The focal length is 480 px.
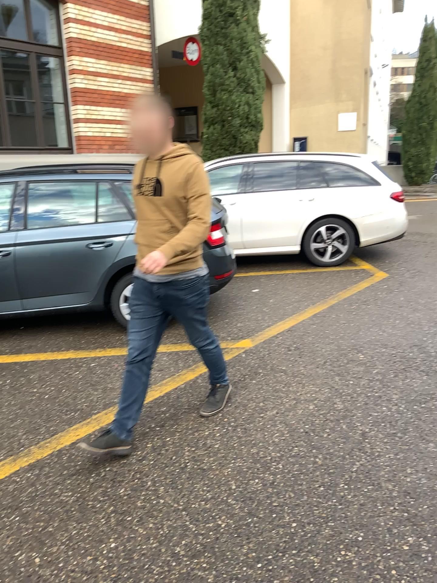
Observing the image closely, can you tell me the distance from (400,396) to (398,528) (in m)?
1.18

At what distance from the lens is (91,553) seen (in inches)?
78.9

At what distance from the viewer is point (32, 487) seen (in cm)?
239

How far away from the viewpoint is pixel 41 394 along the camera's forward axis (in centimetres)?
332

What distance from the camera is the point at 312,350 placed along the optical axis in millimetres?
3885

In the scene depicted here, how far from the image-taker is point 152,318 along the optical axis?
2.66 m

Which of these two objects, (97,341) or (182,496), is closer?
(182,496)

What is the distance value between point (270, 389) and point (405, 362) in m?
1.07

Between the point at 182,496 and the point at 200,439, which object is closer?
the point at 182,496

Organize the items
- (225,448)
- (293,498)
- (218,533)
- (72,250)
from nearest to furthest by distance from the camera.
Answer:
(218,533)
(293,498)
(225,448)
(72,250)

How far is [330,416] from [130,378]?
4.06ft

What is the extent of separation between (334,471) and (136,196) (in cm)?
175

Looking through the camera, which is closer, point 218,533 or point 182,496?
point 218,533

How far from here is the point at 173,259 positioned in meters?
2.43

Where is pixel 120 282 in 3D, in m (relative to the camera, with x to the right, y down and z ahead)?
(-0.86, -0.02, 4.28)

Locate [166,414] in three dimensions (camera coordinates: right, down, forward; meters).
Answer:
(-0.32, 0.81, 3.02)

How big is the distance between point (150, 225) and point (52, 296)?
2.07 metres

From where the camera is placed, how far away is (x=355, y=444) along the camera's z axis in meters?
2.66

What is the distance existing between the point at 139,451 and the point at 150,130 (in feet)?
5.62

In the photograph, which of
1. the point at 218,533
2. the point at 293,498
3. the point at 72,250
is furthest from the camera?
the point at 72,250

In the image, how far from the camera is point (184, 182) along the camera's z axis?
2.44 m

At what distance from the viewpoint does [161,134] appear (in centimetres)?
243

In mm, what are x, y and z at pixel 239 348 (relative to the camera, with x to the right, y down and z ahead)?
(177, 522, 3990)
